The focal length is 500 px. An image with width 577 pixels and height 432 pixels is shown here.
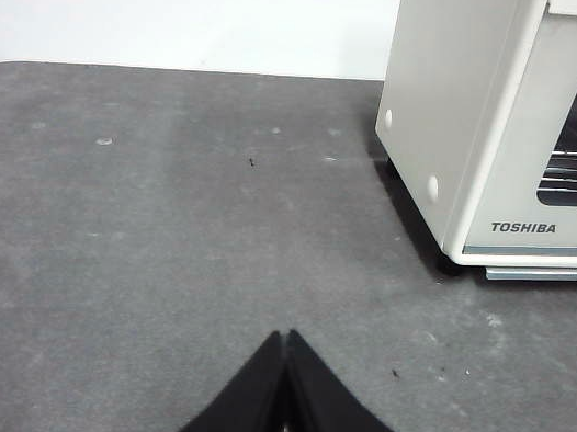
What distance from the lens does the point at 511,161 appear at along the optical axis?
278 millimetres

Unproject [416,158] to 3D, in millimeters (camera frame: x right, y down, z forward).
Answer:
(95, -43, 370)

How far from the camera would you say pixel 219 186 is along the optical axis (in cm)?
43.0

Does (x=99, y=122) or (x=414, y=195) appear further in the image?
(x=99, y=122)

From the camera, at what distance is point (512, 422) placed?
251 millimetres

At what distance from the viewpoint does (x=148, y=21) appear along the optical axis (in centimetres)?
66.1

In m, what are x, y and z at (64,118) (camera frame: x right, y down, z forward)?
(-0.234, -0.101, 0.523)

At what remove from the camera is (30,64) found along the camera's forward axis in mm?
664

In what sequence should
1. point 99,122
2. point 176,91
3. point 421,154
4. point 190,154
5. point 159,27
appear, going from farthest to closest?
point 159,27 → point 176,91 → point 99,122 → point 190,154 → point 421,154

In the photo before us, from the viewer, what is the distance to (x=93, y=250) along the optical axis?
340mm

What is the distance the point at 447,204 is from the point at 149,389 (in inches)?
8.07

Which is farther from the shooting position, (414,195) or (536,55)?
(414,195)

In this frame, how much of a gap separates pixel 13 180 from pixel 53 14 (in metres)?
0.339

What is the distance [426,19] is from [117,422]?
32.0cm

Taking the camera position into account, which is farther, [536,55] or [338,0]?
[338,0]

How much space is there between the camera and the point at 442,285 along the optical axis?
339 mm

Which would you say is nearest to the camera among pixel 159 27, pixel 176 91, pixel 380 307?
pixel 380 307

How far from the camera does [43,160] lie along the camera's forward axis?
0.441 meters

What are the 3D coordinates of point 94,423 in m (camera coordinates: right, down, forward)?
(-0.090, 0.097, 0.231)

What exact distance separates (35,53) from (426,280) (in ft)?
1.973

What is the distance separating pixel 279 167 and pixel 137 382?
0.262m

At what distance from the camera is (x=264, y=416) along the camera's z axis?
8.9 centimetres

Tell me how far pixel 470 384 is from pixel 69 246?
268 mm
